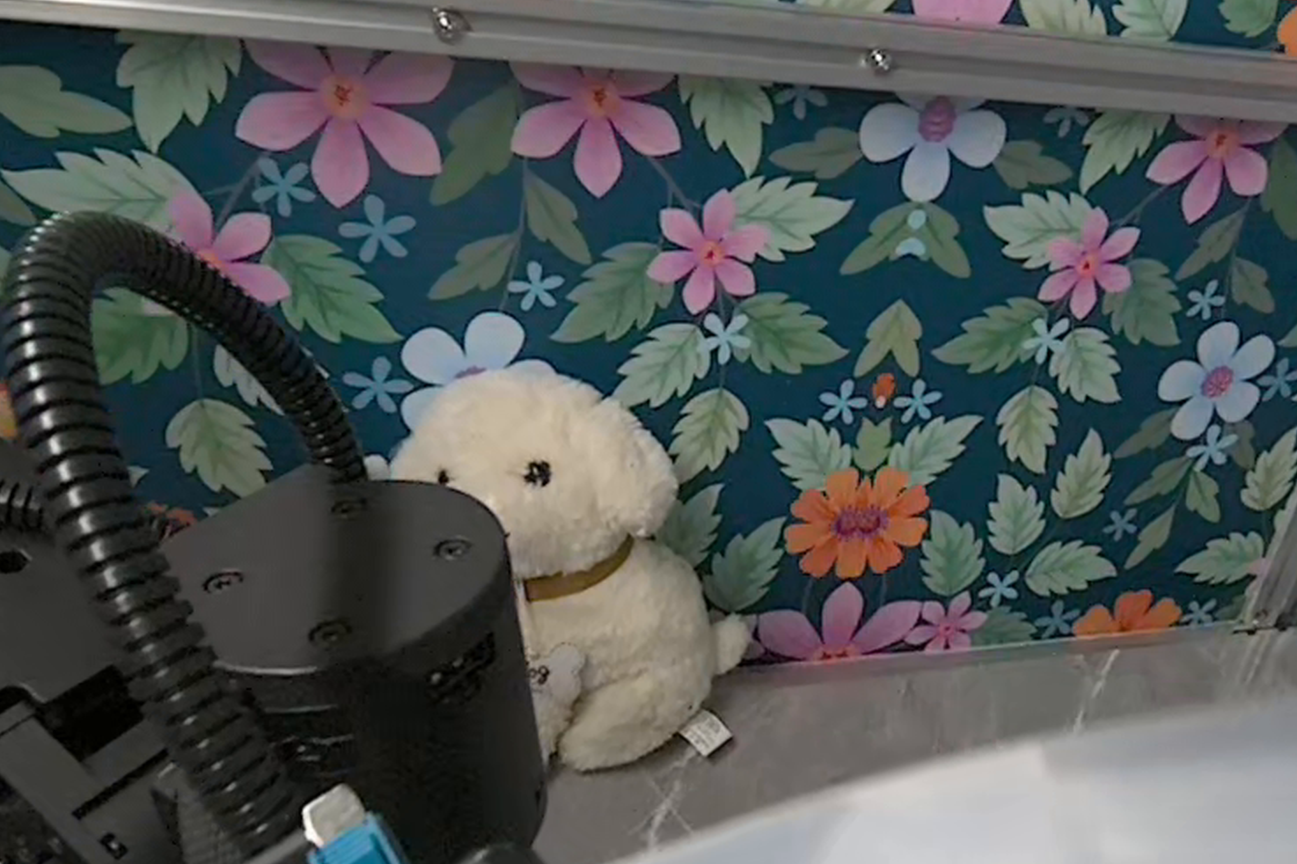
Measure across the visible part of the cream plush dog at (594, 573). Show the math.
Physical span ≈ 22.6 cm
Edges: (475, 373), (682, 721)
Span in the image = √((682 − 475)² + (721 − 373)²) = 405 px
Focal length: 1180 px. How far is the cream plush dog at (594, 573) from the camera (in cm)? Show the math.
Depth = focal length × physical span / span in the image = 1180 × 22.6 / 405 = 65.8 cm
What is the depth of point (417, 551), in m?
0.212
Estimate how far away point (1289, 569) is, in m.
0.932
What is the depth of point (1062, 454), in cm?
83.3
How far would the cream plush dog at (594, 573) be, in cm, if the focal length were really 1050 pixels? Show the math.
Depth = focal length × physical span / span in the image = 1050 × 22.6 / 405 = 58.6 cm
